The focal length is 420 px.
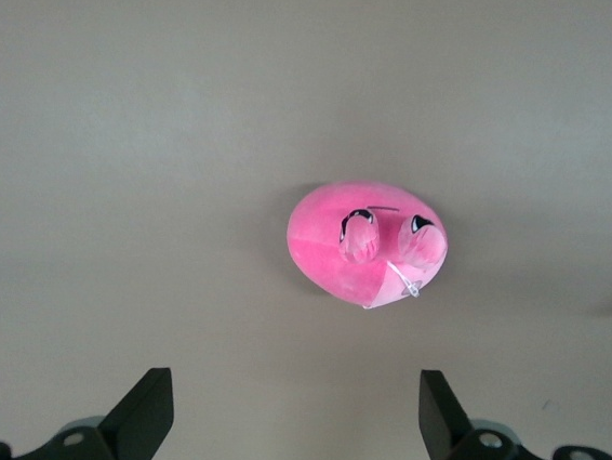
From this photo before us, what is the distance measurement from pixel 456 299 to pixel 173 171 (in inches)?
16.96

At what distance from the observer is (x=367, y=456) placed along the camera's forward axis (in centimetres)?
62.7

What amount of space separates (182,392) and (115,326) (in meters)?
0.136

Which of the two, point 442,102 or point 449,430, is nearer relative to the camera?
point 449,430

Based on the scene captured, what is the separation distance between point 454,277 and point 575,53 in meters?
0.337

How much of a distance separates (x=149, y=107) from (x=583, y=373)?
726 millimetres

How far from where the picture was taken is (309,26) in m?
0.537

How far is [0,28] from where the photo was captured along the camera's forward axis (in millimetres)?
542

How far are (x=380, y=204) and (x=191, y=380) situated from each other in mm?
384

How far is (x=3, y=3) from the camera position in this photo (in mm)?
537

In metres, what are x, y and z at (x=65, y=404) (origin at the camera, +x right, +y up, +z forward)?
(-0.352, -0.255, 0.618)

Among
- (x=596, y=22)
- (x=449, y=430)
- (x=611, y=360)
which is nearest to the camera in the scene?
(x=449, y=430)

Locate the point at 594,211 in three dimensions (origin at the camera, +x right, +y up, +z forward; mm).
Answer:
(404, 26, 568)

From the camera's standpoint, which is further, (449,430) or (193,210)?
(193,210)

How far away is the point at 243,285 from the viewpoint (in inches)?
23.19

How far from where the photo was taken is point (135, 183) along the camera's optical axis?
0.569 m

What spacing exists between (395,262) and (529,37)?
1.186 feet

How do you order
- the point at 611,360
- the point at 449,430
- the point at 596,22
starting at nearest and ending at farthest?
the point at 449,430
the point at 596,22
the point at 611,360

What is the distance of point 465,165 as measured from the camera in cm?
56.1

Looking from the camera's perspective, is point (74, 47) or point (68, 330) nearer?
point (74, 47)

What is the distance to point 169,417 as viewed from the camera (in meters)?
0.160

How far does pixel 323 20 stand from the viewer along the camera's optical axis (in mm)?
536

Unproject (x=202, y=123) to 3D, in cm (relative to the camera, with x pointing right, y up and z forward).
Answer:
(-13.5, 13.9, 55.7)
